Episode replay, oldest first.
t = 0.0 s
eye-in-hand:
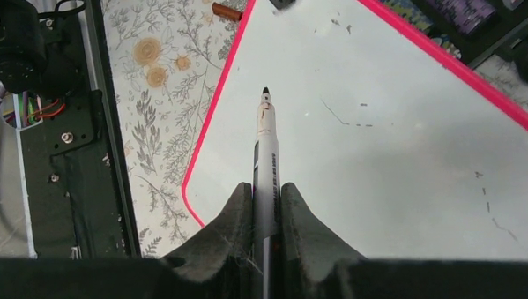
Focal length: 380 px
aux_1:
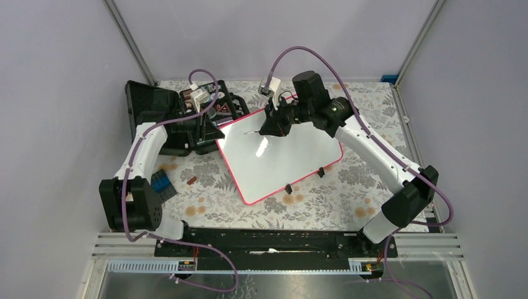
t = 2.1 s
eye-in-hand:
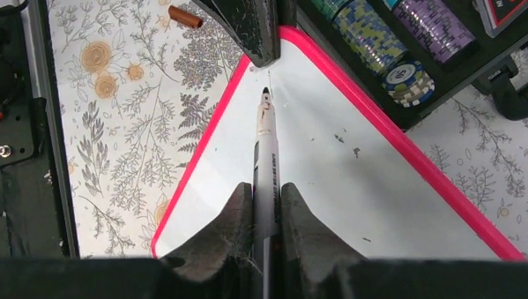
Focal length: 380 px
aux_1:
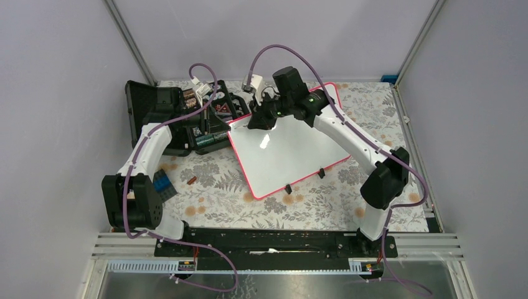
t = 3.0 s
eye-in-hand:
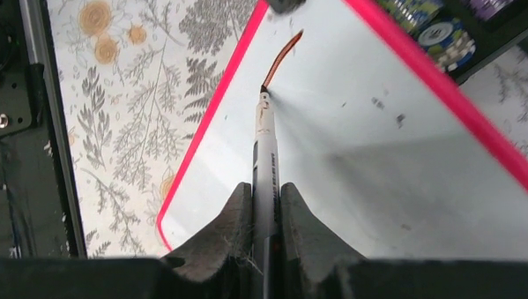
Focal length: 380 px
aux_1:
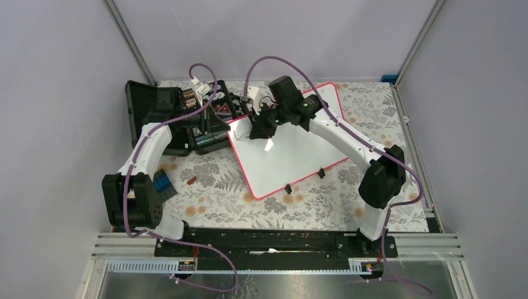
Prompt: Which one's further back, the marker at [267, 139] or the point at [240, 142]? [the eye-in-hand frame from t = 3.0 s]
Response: The farther one is the point at [240, 142].

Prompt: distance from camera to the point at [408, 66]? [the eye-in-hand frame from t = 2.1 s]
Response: About 13.7 inches.

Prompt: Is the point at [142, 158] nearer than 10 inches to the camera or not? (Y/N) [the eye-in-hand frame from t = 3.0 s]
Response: N

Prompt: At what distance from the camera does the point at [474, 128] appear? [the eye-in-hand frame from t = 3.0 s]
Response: Maybe 4.7 inches.

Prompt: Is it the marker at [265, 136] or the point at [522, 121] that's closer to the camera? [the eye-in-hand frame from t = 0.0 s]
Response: Should be the marker at [265, 136].

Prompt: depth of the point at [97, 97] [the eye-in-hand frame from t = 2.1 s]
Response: I'd say 17.6 inches.

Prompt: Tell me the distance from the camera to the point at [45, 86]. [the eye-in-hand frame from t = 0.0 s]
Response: Approximately 18.2 inches.

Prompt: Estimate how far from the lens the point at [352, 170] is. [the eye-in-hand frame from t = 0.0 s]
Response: I'd say 10.4 inches.

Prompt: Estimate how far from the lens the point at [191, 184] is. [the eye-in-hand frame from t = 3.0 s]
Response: 10.7 inches or so.

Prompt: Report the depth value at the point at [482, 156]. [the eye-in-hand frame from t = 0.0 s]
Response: Approximately 7.9 inches.

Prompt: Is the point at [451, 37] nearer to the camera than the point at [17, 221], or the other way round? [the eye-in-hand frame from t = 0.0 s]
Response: Should be the point at [451, 37].

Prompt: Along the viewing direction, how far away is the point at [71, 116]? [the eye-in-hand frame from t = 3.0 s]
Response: About 16.3 inches from the camera.

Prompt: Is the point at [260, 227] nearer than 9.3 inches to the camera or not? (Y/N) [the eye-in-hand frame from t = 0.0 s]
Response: Y

